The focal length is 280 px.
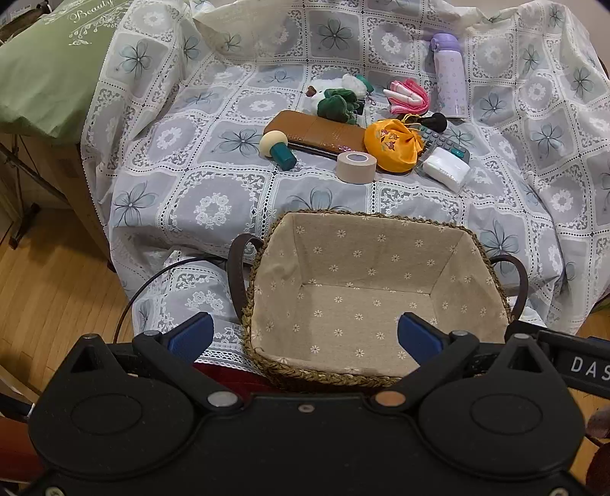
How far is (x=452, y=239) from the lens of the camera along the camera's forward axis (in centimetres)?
30.7

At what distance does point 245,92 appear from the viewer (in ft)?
1.593

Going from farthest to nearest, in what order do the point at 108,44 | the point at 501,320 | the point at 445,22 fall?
the point at 445,22
the point at 108,44
the point at 501,320

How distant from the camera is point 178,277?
31.9 cm

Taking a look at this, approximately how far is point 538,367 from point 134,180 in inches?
17.57

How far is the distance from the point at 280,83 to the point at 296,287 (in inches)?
17.03

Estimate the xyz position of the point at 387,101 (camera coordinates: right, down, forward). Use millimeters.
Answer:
(164, -305, 515)

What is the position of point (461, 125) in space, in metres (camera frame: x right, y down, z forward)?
(0.318, -0.256, 0.485)

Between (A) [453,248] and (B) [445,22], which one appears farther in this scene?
(B) [445,22]

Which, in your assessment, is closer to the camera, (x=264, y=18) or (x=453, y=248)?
(x=453, y=248)

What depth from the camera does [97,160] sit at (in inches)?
12.93

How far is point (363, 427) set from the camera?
0.158 ft

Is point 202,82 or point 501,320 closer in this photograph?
point 501,320

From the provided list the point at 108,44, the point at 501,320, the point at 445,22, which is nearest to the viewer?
the point at 501,320

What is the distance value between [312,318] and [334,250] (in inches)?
3.19

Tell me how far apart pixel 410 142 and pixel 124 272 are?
0.456 m

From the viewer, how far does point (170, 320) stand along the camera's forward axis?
0.282m

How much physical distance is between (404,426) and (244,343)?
0.166 meters

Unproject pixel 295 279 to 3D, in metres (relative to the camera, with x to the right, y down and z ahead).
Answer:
(-0.014, 0.035, 0.325)

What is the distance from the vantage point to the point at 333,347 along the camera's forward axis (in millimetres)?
287

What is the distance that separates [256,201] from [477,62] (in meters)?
0.557

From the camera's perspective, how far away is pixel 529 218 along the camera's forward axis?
0.324 meters

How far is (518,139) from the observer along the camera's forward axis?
1.373 ft
